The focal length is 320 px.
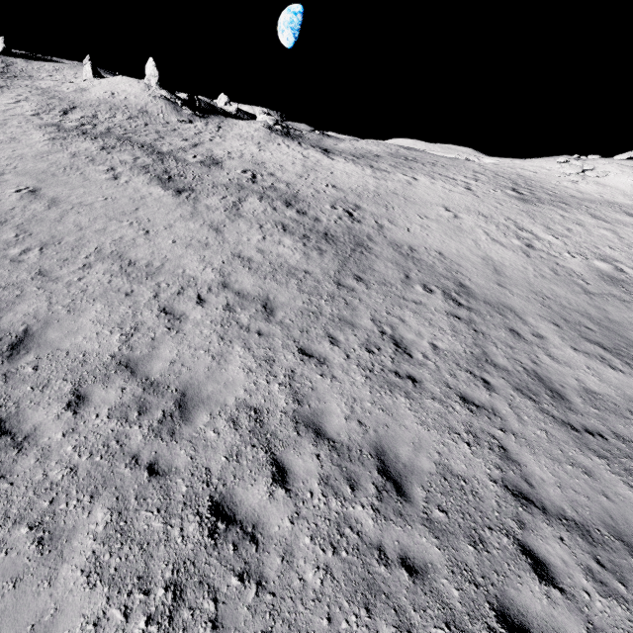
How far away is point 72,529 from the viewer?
168 inches

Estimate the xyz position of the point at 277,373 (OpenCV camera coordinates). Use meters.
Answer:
(-0.91, 1.33, 7.38)

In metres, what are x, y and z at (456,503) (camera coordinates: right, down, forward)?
(2.37, 3.17, 5.36)

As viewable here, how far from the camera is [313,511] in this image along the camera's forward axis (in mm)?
4906

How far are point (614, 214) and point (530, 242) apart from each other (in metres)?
12.6

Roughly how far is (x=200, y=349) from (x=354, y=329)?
4339 mm

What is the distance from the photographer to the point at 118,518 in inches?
175

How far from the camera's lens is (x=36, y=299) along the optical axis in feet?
27.6

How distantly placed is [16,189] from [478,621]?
820 inches

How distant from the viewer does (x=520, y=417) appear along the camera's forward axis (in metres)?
7.36

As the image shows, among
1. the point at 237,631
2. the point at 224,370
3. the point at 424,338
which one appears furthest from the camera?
the point at 424,338

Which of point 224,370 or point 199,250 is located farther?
point 199,250

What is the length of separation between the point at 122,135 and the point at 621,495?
33.9 meters

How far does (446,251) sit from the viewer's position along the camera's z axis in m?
16.0

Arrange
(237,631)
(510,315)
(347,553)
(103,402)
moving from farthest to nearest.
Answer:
(510,315) > (103,402) > (347,553) > (237,631)

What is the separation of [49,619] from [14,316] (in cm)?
697

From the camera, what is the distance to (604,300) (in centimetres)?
1434

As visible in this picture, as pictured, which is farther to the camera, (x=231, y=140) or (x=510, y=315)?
(x=231, y=140)

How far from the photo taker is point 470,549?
4.77 meters

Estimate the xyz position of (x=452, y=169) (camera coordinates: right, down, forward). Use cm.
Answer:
(1433, -1547, 3334)

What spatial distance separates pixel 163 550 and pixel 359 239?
13.7 meters

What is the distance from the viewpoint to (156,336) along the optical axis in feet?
25.8

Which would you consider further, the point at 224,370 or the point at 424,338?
the point at 424,338
